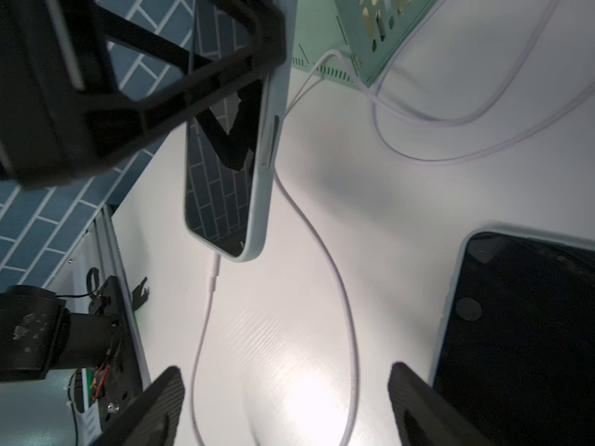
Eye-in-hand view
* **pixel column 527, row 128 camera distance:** 19.0cm
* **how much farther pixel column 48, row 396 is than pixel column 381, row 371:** 17.8cm
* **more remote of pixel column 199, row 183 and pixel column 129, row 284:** pixel column 129, row 284
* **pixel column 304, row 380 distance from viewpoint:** 19.6cm
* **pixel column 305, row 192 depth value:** 25.9cm
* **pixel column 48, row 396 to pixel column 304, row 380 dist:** 44.8cm
